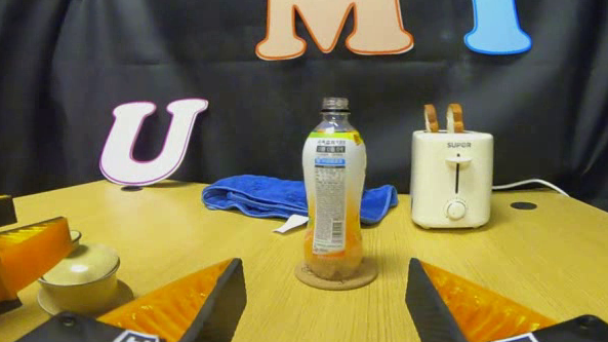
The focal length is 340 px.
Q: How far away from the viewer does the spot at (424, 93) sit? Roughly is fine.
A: 27 inches
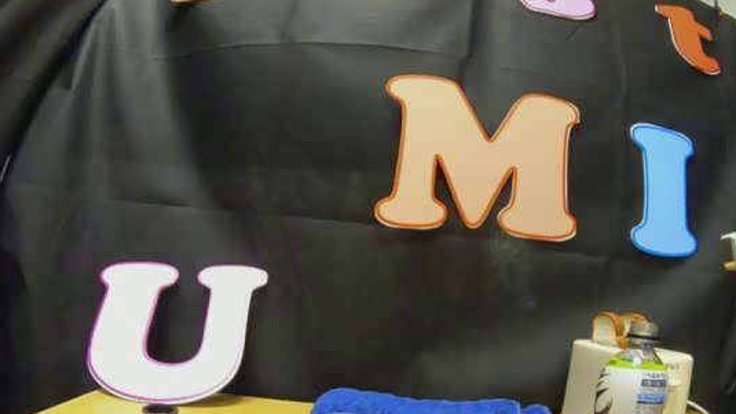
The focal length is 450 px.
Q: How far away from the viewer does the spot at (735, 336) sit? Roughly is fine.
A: 25 inches
